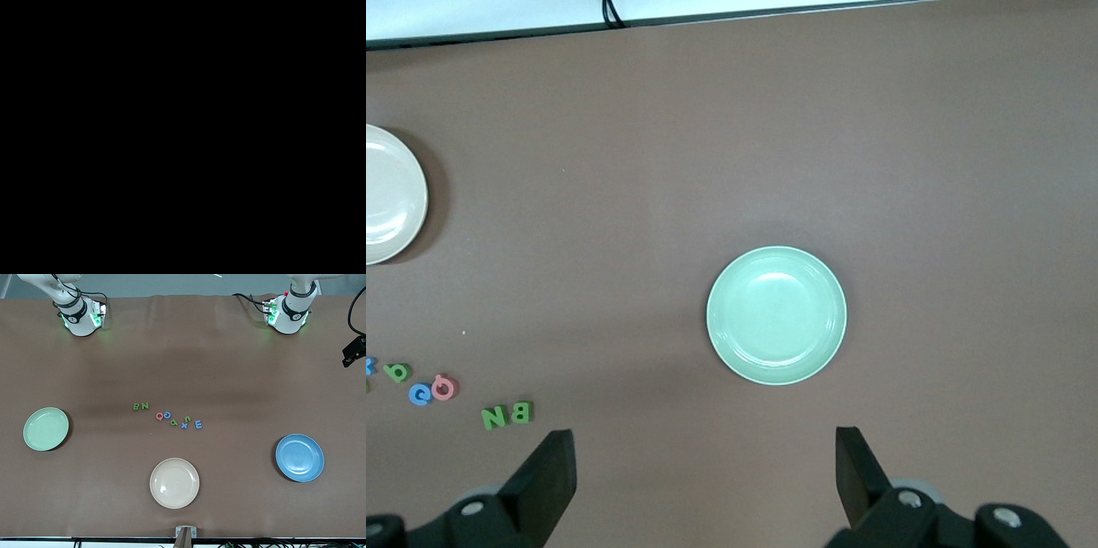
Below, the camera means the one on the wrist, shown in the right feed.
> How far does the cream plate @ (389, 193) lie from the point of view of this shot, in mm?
approx. 627 mm
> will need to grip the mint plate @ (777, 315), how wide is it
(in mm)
approx. 199 mm
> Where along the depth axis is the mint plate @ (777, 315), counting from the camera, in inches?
approx. 25.4 in
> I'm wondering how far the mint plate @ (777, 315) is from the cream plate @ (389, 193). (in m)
approx. 0.583 m
